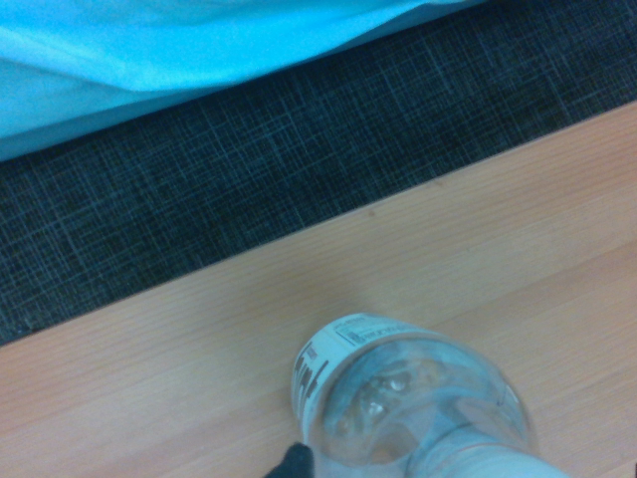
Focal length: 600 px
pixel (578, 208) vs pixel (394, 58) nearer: pixel (578, 208)
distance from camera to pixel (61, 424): 0.308 m
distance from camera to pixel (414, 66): 0.922 m
